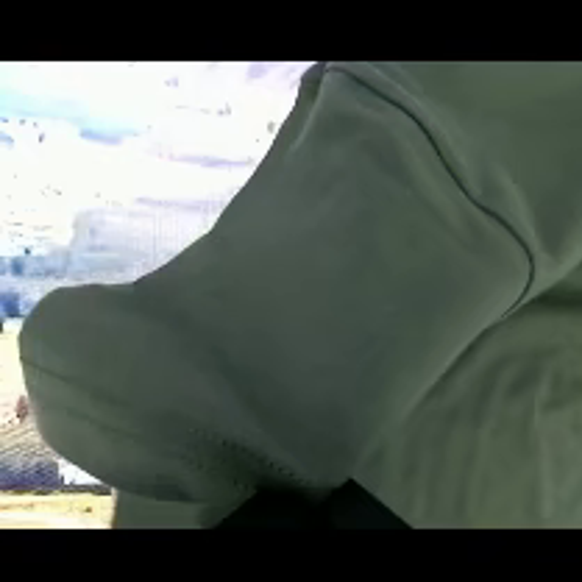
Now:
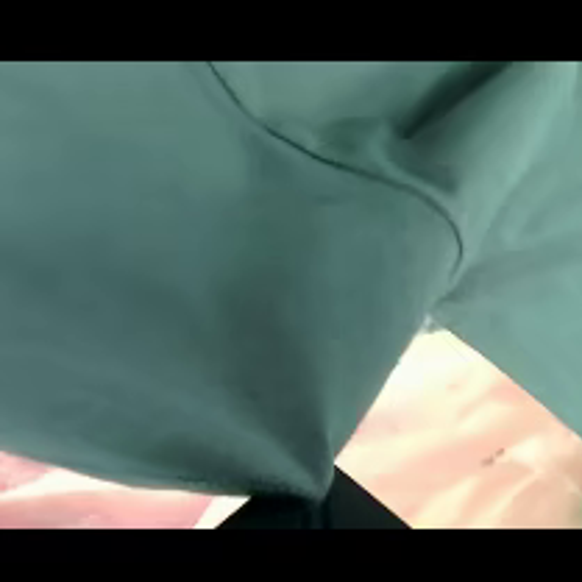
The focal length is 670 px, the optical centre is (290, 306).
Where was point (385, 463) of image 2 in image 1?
out of view
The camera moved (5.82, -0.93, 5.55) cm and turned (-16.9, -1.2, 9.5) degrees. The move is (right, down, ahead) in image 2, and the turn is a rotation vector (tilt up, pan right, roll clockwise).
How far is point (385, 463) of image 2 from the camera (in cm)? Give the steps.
Match in image 1: out of view, so can't triangulate
Depth ≈ 34.4 cm
